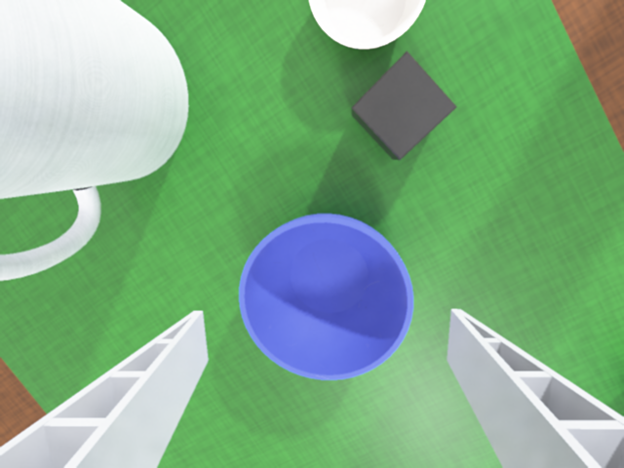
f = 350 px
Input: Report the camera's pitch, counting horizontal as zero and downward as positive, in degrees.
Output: around 76°
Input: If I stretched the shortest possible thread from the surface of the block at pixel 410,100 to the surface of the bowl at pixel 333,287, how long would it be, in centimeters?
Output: around 3.3 cm
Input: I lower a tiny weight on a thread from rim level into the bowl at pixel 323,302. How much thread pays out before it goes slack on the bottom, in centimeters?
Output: around 3.7 cm
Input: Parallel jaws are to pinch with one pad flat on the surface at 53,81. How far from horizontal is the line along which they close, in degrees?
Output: around 0°
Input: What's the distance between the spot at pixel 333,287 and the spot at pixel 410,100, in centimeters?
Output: around 10.7 cm
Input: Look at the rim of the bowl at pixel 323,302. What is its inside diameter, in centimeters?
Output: around 7.8 cm
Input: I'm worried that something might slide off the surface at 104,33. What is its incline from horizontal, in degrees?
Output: around 89°
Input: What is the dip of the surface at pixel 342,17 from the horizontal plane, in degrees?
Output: around 0°
